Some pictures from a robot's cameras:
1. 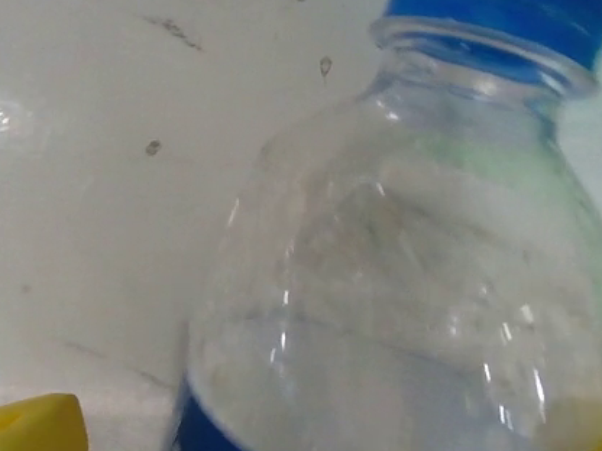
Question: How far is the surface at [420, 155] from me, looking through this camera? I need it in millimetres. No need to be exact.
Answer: 108

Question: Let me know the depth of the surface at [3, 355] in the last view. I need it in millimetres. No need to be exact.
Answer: 120

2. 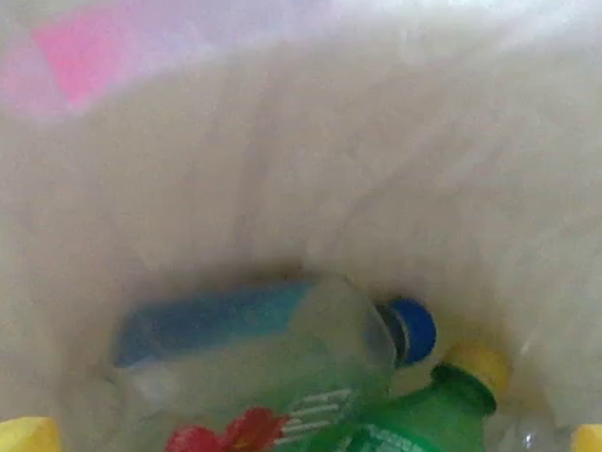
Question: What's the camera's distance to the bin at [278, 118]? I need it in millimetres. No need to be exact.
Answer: 206

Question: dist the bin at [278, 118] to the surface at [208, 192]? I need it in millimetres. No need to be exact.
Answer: 39

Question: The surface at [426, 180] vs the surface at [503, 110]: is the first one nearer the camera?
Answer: No.

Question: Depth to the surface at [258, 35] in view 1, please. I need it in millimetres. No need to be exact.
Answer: 104

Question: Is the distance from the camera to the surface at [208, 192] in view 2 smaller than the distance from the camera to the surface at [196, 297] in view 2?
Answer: Yes.

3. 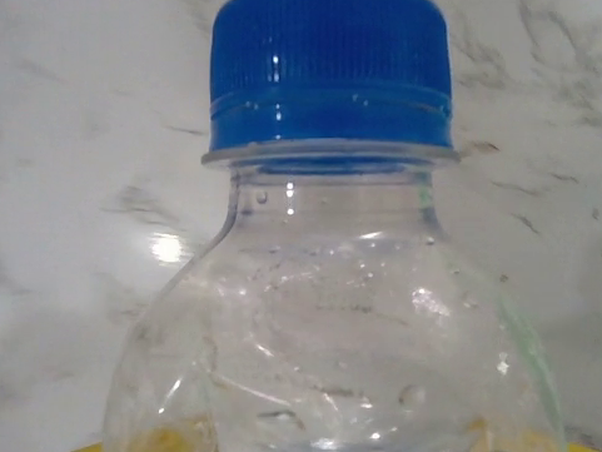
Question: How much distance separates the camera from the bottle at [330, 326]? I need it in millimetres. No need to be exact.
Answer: 86

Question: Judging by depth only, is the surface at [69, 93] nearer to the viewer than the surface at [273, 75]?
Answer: No.

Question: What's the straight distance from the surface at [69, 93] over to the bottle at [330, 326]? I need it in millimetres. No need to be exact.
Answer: 203

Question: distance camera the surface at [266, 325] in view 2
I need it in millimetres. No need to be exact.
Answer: 253

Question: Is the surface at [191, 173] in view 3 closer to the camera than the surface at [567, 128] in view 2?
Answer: No.

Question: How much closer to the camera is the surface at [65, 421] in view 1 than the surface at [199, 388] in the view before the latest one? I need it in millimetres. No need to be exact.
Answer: 134

